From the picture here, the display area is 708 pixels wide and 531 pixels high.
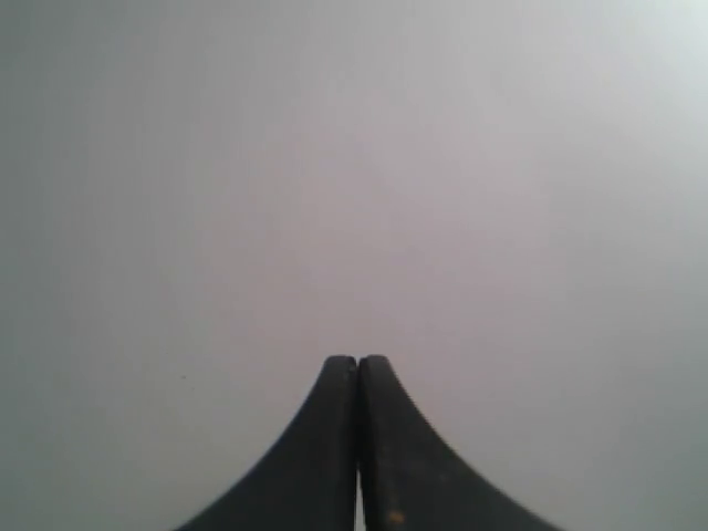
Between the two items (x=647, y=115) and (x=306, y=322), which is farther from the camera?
(x=647, y=115)

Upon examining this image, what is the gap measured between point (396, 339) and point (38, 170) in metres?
0.268

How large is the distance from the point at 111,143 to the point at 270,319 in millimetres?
164

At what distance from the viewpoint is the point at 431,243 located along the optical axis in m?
0.376

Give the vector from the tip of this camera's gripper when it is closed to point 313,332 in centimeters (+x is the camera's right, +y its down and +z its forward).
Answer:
(-2.8, 2.6, 24.6)

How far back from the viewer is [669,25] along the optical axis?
0.404 m

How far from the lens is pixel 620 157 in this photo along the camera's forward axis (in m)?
0.390

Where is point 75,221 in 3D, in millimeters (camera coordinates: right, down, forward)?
(-186, -15, 369)

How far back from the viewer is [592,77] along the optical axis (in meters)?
0.398

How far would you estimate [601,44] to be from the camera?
15.81 inches

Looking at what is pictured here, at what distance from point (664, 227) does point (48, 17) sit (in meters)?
0.457

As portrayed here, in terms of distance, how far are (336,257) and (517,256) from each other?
0.125 meters

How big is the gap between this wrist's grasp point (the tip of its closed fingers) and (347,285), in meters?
0.251

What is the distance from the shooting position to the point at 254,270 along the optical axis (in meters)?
0.369

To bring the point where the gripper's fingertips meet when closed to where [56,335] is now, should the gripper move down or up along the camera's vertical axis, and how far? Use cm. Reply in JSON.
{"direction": "down", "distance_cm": 2.6}

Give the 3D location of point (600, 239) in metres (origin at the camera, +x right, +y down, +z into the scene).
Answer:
(0.173, -0.003, 0.383)

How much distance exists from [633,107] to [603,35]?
0.058 m

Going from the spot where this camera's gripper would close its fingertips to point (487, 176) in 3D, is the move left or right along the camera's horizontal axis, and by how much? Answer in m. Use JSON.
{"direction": "right", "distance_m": 0.093}

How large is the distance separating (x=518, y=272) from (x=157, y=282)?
24.5 centimetres

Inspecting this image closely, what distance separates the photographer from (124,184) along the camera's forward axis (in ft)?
1.228

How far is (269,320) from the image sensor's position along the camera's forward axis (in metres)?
0.366

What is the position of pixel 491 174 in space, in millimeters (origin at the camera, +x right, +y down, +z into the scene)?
(98, -49, 385)

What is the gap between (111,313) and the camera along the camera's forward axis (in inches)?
14.25
